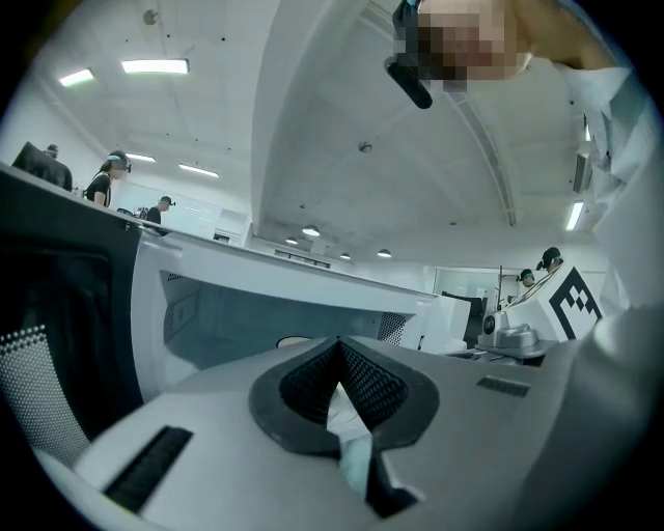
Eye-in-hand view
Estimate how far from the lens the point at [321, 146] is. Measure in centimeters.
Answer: 270.9
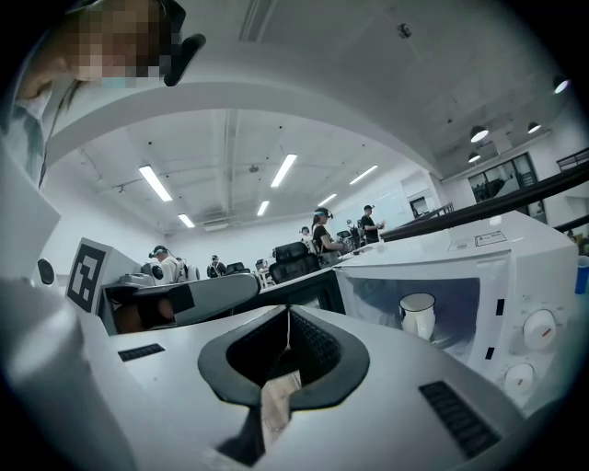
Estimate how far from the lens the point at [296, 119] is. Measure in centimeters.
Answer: 241.3
